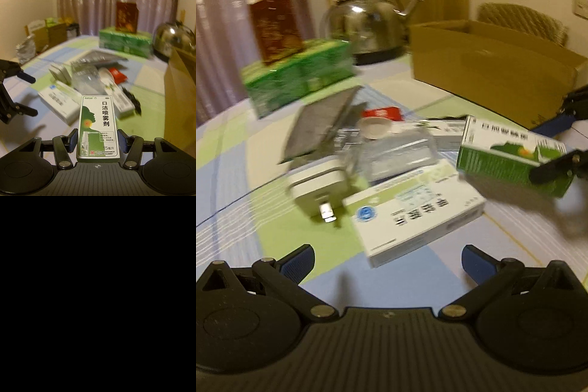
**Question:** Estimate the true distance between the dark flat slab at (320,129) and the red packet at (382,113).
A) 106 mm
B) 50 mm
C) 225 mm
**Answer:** A) 106 mm

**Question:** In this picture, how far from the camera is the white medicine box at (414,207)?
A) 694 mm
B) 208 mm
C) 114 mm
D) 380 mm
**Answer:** B) 208 mm

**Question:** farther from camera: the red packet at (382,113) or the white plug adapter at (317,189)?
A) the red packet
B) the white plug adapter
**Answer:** A) the red packet

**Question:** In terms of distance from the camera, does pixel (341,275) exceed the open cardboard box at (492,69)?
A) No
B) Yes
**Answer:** A) No

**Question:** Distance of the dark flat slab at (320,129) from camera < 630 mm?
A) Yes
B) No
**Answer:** A) Yes

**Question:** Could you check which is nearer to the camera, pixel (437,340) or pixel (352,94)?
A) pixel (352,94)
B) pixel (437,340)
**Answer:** B) pixel (437,340)

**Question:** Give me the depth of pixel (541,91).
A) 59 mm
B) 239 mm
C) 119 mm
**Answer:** B) 239 mm

